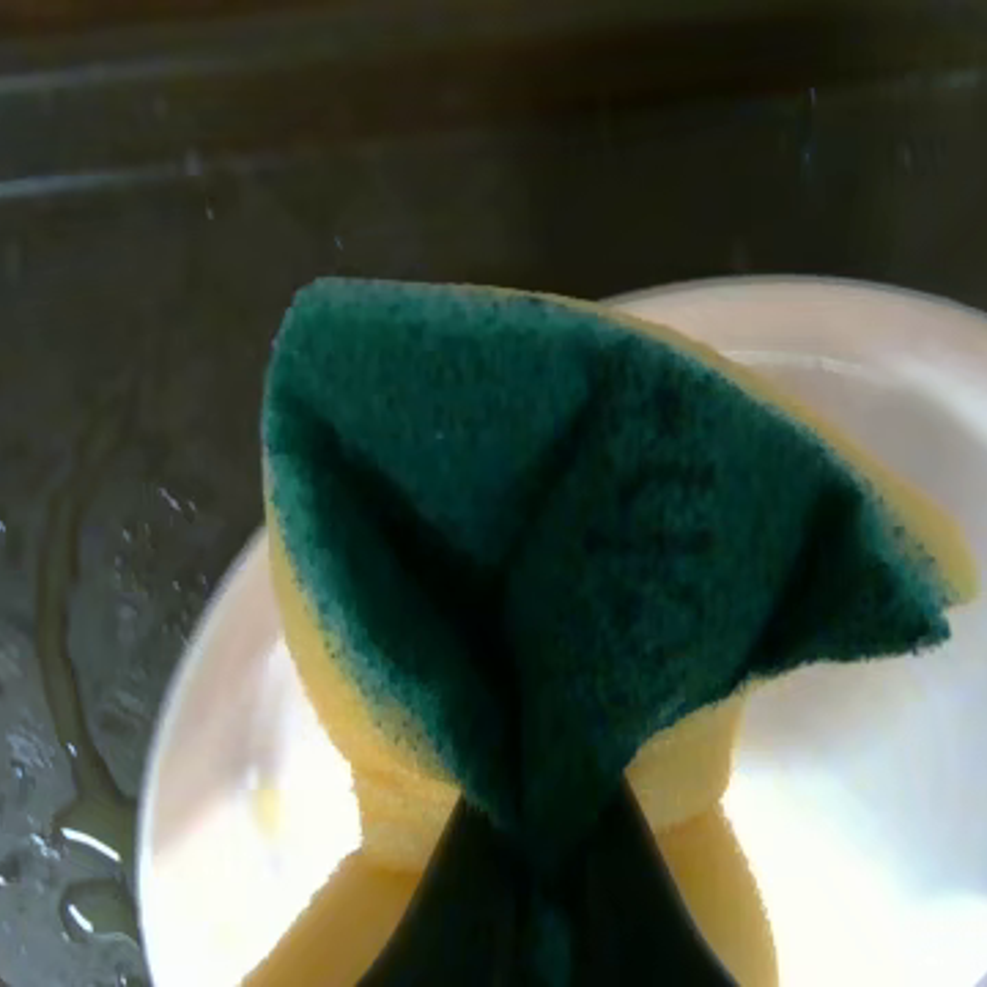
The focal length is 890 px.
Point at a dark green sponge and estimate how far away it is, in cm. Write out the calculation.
Location: (588, 544)
Endpoints: (332, 635), (743, 392)
Size in the image = √((743 - 332)² + (635 - 392)²) = 477 px
True size ≈ 4.5 cm
Depth = focal length · true size / size in the image = 890 · 4.5 / 477 = 8.4 cm
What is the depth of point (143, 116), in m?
0.128
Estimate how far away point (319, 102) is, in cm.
13.0
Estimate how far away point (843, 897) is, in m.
0.166
